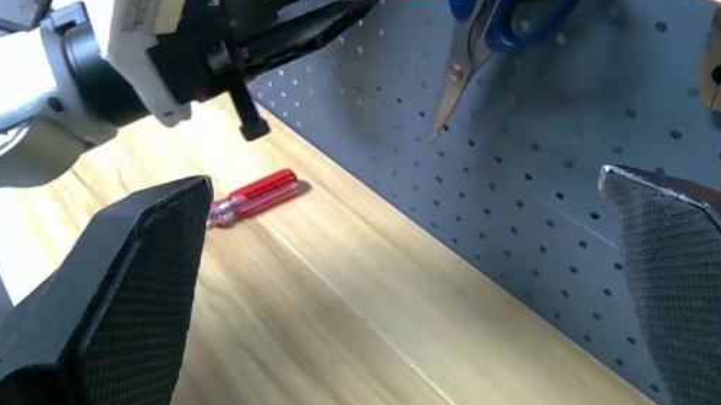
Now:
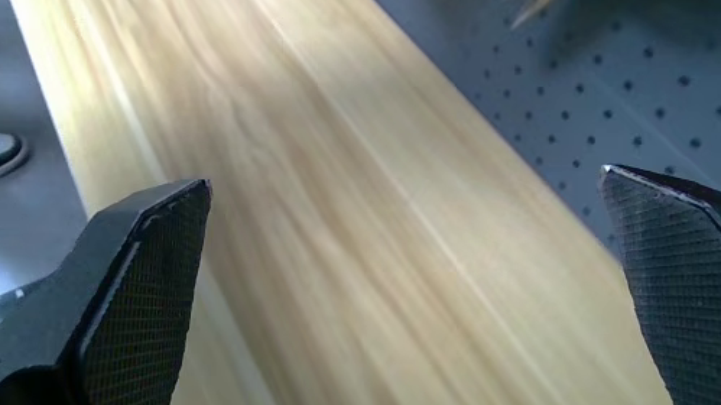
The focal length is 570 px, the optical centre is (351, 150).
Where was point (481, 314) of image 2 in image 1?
out of view
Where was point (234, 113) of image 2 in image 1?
hidden
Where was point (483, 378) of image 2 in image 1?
out of view
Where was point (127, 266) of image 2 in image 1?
on the gripper
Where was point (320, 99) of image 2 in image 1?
[268, 239]
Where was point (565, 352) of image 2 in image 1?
out of view
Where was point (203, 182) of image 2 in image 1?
on the gripper
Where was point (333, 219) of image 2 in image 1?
[294, 350]
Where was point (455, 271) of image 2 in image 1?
[417, 377]
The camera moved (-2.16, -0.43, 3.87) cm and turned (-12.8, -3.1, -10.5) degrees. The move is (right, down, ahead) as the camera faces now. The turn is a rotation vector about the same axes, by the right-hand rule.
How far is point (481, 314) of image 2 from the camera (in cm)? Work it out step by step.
Match in image 1: out of view, so can't triangulate
Estimated depth ≈ 34.2 cm
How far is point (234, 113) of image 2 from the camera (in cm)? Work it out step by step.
Match in image 1: hidden, so can't triangulate
Estimated depth ≈ 42.8 cm
